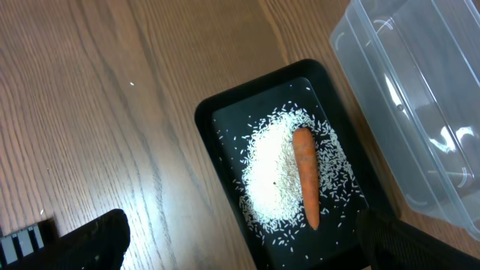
Prompt: From the camera's view, to sweep the carrot away from the gripper, do you sweep to the right?
Response: yes

Prompt: If I crop the image to keep only what lies right of the gripper, will the carrot still be in the crop?
Response: yes

